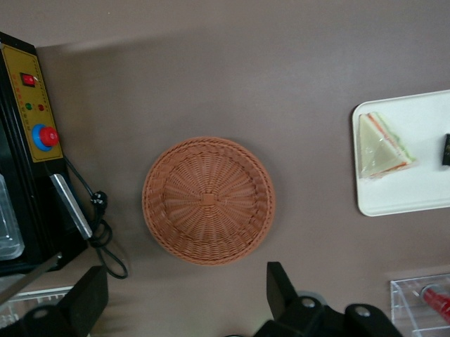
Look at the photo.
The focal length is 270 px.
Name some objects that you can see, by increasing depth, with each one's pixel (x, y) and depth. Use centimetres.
black toaster oven: [41, 218], 54.5 cm
clear plastic container: [12, 246], 57.2 cm
white tray: [422, 121], 60.9 cm
wrapped sandwich: [382, 151], 62.2 cm
brown wicker basket: [208, 201], 64.5 cm
clear plastic container: [411, 315], 68.1 cm

